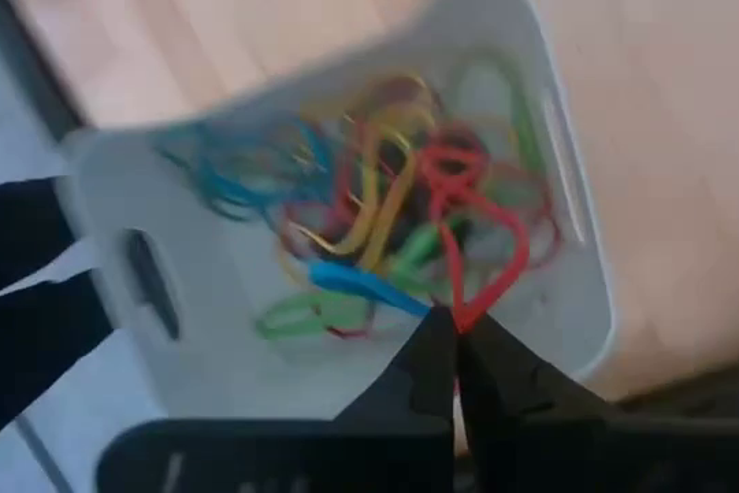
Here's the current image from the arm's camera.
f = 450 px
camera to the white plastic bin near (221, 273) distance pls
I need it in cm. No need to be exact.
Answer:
25 cm
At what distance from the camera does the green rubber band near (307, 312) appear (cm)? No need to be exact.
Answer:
26 cm
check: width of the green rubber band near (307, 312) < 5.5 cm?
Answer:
yep
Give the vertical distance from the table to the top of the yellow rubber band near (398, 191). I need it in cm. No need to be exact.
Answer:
5 cm
